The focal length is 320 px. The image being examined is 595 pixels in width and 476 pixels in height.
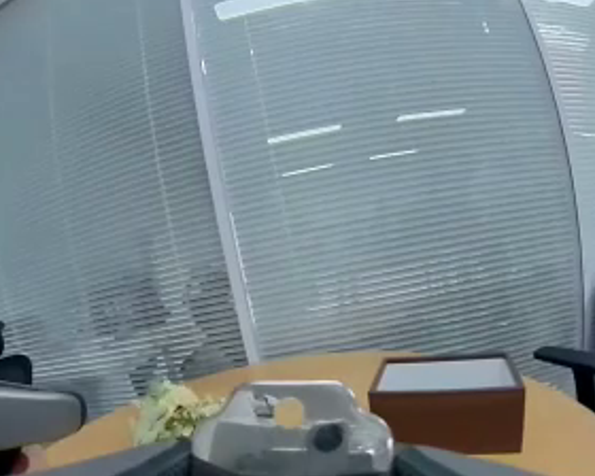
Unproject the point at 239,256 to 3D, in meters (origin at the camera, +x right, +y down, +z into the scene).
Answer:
(-0.167, 0.050, 0.909)

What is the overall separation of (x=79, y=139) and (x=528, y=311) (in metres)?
1.535

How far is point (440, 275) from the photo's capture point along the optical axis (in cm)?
87.5

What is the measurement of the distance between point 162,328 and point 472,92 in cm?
118.2

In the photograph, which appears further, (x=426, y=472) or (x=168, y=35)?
(x=168, y=35)

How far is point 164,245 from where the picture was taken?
0.921 metres

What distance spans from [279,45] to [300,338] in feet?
2.865

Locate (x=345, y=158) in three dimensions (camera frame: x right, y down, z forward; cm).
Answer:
(13.3, -22.5, 89.9)

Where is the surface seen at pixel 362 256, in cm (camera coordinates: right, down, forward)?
(18.2, 4.9, 89.1)

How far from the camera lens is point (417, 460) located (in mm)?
70

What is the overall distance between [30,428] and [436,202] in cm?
95.2

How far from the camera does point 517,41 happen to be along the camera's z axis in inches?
34.34

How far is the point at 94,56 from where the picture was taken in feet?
3.107

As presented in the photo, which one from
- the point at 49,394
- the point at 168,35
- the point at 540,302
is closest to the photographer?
the point at 49,394

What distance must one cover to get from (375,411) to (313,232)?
57.6 cm

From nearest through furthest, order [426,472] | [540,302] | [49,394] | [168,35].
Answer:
[426,472] → [49,394] → [540,302] → [168,35]

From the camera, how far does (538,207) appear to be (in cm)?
86.0

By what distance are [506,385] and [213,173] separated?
33.37 inches

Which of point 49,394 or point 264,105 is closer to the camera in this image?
point 49,394

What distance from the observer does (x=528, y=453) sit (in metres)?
0.297

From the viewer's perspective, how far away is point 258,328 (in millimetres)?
905

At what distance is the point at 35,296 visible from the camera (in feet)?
3.077
